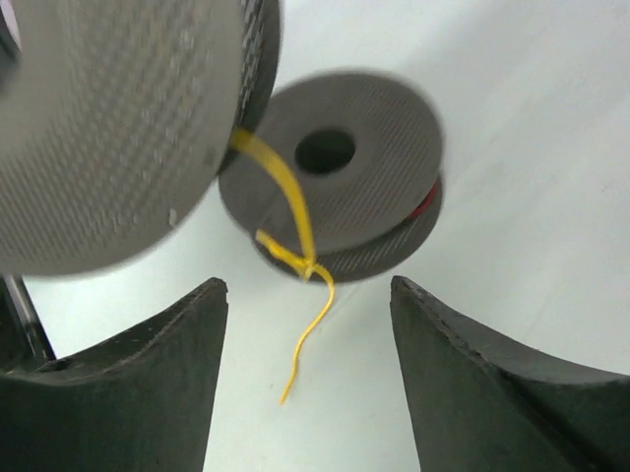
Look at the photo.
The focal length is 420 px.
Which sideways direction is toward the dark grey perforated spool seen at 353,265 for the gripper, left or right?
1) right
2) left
1)
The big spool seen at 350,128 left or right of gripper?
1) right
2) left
1)
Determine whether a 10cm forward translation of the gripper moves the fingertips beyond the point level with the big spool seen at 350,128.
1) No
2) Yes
1)
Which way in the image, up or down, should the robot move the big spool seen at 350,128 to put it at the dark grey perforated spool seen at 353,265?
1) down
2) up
1)
